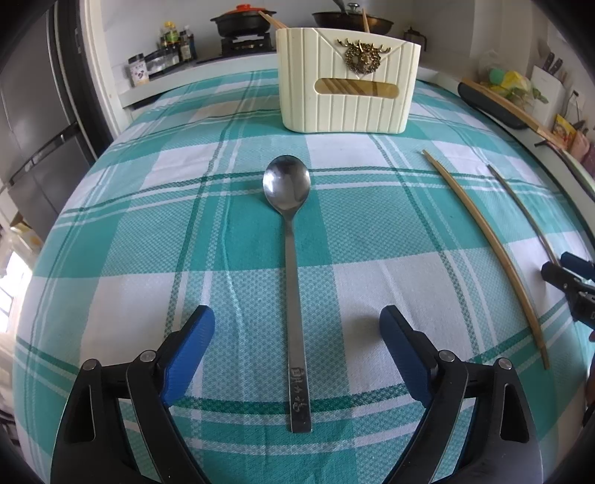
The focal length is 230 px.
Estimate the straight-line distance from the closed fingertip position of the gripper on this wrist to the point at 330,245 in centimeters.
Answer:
4.5

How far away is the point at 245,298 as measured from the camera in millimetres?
124

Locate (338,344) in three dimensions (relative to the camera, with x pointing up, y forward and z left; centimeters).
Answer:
(-4.9, 10.7, -2.2)

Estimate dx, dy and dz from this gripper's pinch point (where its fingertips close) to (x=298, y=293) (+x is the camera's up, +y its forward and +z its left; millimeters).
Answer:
(9, -7, -2)

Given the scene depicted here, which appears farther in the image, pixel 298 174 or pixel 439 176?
pixel 439 176

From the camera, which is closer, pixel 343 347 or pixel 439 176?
pixel 343 347

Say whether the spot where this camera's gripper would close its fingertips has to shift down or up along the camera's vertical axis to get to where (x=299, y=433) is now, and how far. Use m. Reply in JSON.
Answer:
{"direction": "down", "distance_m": 0.052}

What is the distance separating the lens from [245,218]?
0.526 feet

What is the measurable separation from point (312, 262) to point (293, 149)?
0.439ft

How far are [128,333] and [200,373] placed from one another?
0.057 m

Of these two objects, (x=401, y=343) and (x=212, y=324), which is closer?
(x=401, y=343)

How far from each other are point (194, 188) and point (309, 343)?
159mm

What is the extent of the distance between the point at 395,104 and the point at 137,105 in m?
0.728

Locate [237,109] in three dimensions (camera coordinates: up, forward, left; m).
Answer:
(0.214, 0.307, 0.090)

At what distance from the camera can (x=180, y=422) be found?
79 mm

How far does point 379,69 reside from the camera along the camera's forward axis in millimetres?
176

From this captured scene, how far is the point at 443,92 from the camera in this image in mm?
475

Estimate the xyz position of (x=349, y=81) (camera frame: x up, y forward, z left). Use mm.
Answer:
(174, 192, -56)

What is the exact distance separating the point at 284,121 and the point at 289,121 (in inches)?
0.50

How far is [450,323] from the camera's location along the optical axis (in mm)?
107

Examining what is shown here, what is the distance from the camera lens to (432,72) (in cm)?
48.6

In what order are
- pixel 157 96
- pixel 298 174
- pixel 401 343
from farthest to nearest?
1. pixel 157 96
2. pixel 298 174
3. pixel 401 343

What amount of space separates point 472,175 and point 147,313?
332 mm

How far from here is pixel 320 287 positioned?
0.127 m

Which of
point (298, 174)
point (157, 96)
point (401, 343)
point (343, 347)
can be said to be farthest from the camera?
point (157, 96)

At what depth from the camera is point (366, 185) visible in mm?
180

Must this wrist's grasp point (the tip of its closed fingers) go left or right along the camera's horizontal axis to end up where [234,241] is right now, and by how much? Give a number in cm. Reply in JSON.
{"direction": "left", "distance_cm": 4.0}
